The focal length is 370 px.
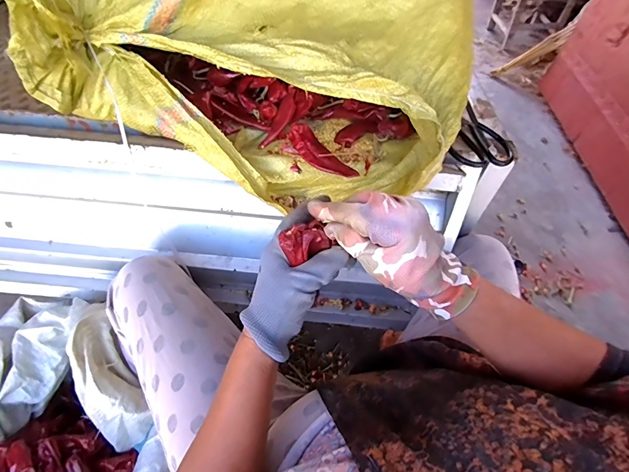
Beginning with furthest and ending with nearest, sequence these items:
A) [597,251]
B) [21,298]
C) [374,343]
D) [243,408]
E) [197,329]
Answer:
1. [597,251]
2. [374,343]
3. [21,298]
4. [197,329]
5. [243,408]

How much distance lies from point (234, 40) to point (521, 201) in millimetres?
1410

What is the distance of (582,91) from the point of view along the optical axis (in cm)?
175.0

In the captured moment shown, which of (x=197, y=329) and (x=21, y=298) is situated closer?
(x=197, y=329)

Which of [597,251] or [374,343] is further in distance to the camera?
[597,251]

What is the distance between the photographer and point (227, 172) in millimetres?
500

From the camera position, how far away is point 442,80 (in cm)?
50.4

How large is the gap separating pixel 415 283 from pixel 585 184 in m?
1.71

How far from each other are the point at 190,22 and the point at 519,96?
215.6 cm

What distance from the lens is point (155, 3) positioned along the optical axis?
436 mm

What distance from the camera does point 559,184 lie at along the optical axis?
64.52 inches

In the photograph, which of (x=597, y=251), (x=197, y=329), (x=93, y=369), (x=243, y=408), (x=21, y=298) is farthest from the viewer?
(x=597, y=251)

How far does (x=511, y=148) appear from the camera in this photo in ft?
1.96

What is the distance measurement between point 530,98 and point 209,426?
7.928 feet

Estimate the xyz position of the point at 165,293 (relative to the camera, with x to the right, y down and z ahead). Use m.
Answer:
(-0.211, 0.080, 0.498)

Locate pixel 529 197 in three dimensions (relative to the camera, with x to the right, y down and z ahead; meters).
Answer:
(0.864, -0.158, 1.560)

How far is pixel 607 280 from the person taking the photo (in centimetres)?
132.3

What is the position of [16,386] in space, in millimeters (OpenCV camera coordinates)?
(-550, 278, 633)

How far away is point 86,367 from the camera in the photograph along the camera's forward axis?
1.794 ft

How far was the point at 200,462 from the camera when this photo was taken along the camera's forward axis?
0.30 metres

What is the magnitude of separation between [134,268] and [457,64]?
0.54m

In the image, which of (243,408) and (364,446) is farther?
(243,408)

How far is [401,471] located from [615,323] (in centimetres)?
134.2
